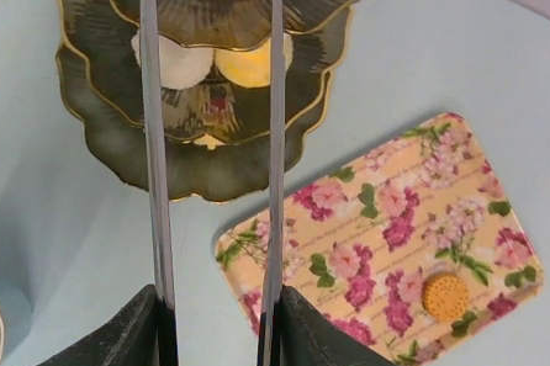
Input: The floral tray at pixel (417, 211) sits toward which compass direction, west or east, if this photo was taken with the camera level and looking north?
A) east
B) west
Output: A
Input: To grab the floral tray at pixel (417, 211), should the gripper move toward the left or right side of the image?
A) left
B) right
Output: B
